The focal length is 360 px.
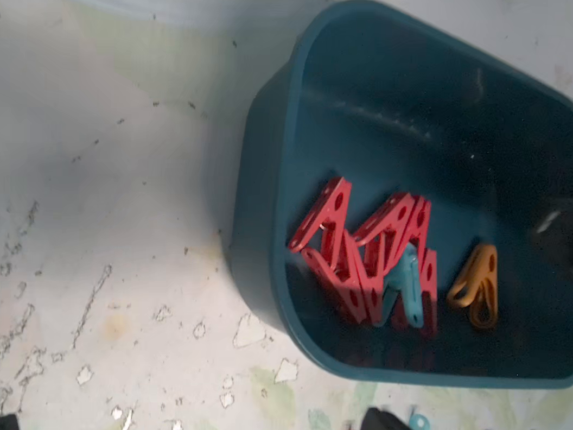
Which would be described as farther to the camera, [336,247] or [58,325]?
[336,247]

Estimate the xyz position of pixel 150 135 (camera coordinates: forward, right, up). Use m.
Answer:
(0.187, -0.074, 0.040)

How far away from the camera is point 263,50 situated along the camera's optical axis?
23.2 cm

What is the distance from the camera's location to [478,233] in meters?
0.331

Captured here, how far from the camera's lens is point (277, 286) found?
0.151m

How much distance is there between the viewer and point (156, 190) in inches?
7.39

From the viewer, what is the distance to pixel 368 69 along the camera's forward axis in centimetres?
23.5

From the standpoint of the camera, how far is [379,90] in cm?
25.7

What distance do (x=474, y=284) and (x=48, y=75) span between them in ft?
0.994

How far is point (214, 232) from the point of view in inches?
8.14

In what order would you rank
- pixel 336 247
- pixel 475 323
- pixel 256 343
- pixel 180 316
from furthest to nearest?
pixel 475 323
pixel 336 247
pixel 256 343
pixel 180 316

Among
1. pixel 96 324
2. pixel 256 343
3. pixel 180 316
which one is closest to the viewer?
pixel 96 324

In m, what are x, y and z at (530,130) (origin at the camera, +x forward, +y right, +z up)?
(0.299, 0.157, 0.054)

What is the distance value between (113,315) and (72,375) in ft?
0.106

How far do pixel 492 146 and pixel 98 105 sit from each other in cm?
28.4

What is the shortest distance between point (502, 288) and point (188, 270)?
23.8cm

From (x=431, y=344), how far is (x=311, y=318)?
3.66 inches

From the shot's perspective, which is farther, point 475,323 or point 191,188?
point 475,323

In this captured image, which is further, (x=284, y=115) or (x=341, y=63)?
(x=341, y=63)

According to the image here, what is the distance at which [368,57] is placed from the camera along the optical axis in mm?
224

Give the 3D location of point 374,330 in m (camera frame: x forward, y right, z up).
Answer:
(0.261, 0.053, -0.070)

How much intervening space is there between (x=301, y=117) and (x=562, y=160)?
17.7 centimetres

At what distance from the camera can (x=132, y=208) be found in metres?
0.180
